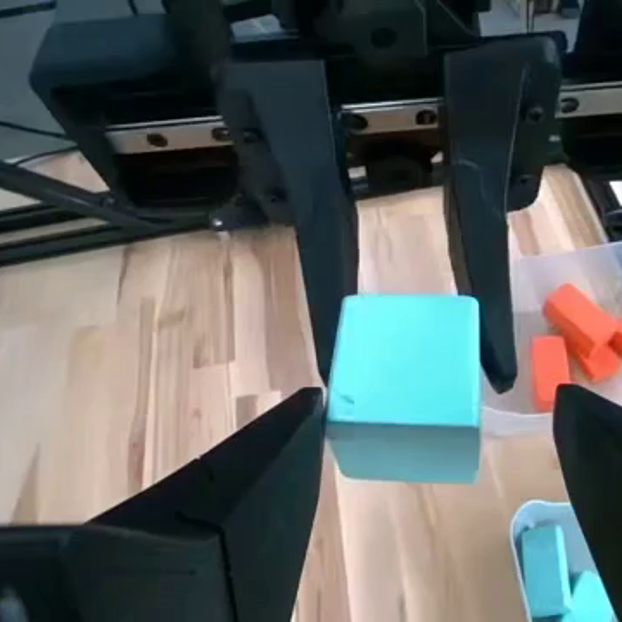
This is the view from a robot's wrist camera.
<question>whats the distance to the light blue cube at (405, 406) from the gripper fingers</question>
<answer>8 mm</answer>
